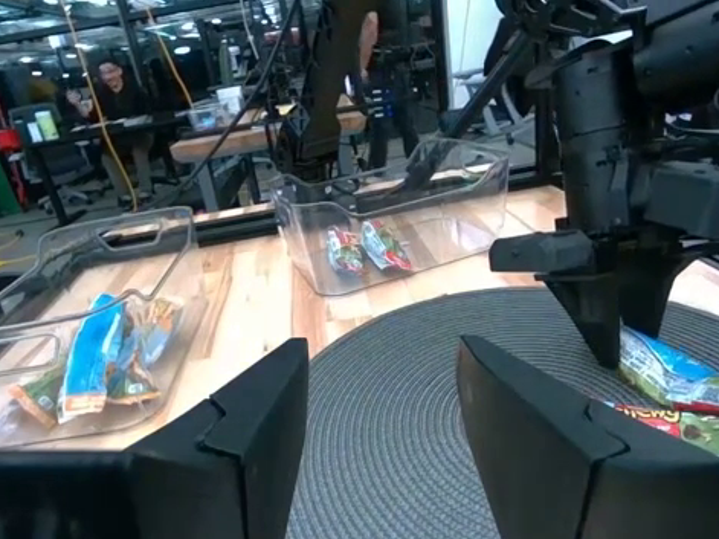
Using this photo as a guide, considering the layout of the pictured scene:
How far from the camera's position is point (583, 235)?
0.297 m

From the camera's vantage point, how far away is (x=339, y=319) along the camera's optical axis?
47.4cm

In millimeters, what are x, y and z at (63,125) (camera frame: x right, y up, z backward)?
(-2042, 990, -3319)

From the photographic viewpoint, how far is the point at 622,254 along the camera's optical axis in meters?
0.317

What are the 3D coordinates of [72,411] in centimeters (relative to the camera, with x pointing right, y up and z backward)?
(-20.6, -10.2, -34.3)

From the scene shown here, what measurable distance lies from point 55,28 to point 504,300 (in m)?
4.122

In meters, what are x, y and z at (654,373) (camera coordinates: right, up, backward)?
(0.183, -0.065, -0.312)

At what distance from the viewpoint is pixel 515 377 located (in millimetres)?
83

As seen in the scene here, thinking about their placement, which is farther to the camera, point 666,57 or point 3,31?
point 3,31

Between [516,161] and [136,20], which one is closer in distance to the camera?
[516,161]

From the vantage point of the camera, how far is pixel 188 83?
10.718 feet

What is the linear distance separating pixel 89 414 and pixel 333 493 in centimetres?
20.4

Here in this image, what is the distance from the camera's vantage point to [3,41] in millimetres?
3408

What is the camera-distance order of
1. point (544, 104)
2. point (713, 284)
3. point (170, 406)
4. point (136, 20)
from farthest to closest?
1. point (136, 20)
2. point (544, 104)
3. point (713, 284)
4. point (170, 406)

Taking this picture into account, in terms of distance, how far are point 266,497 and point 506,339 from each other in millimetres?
364

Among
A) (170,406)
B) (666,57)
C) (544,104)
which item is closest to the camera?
(666,57)

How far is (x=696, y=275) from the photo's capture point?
1.541 ft

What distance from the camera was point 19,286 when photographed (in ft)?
1.868

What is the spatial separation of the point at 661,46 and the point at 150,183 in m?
3.458

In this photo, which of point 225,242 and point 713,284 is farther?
point 225,242

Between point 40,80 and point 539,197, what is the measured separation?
155.91 inches

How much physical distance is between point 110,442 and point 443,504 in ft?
0.796

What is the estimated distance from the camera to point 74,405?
0.345 metres
